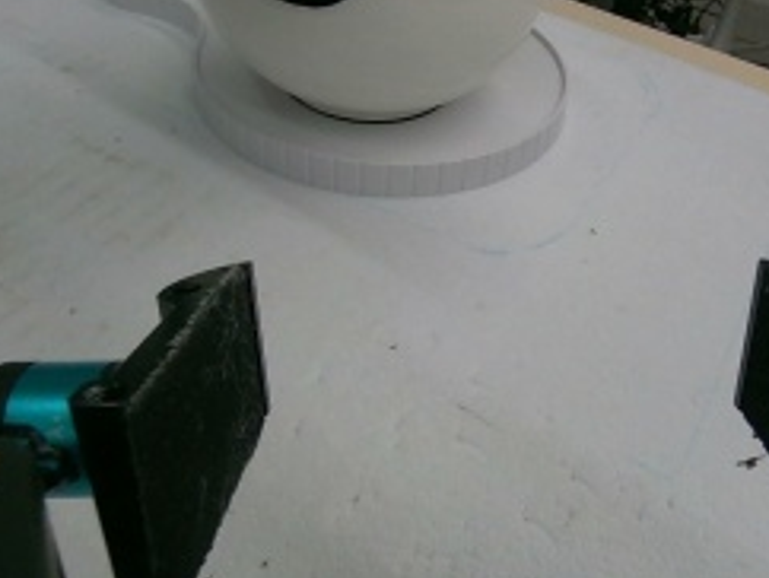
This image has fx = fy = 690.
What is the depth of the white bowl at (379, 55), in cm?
25.3
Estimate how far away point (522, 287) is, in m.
0.243
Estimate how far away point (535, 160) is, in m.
0.294
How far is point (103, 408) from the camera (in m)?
0.074
